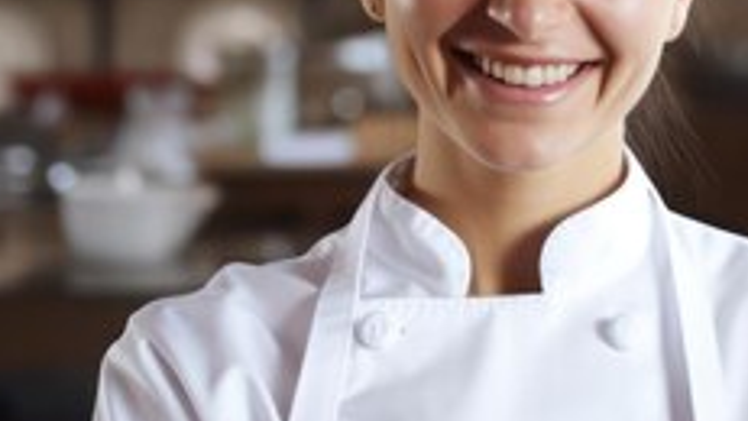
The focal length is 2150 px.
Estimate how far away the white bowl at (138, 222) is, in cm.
325.8
